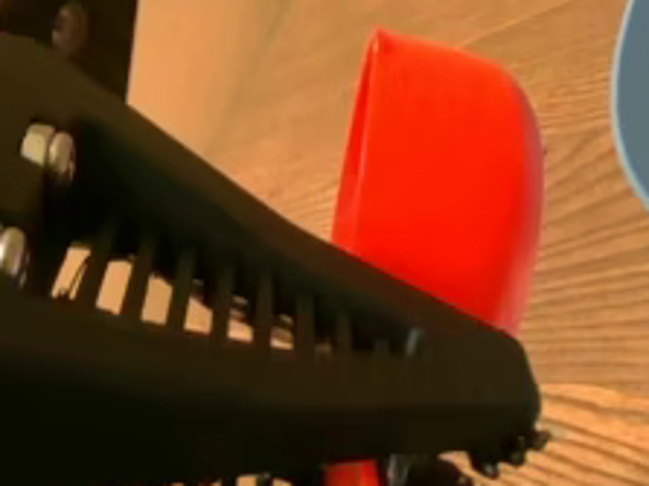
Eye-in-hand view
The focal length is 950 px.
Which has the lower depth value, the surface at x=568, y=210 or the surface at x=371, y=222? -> surface at x=371, y=222
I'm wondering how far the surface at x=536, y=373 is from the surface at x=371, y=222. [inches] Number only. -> 10.8
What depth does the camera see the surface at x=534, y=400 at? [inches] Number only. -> 4.2
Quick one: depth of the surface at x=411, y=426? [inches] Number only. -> 3.8
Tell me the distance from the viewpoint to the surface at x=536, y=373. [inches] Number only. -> 14.9
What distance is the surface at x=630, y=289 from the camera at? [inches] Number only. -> 14.0
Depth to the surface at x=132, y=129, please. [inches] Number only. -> 4.4
